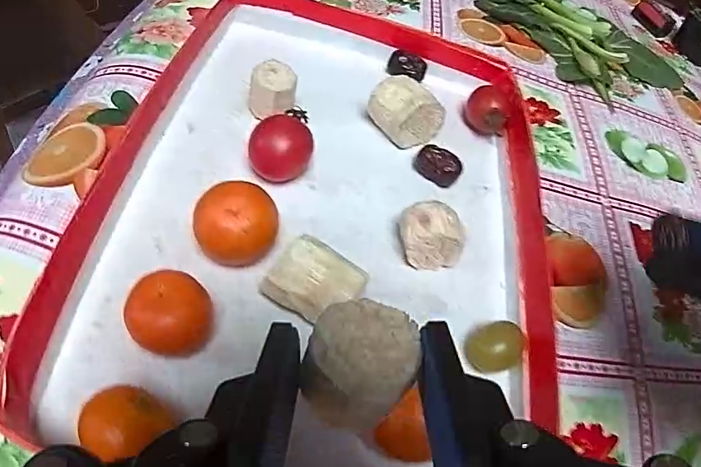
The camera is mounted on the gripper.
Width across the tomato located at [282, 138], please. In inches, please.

About 1.3 inches

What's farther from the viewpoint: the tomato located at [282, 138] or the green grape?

The tomato

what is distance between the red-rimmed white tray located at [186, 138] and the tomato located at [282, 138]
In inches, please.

About 2.3 inches

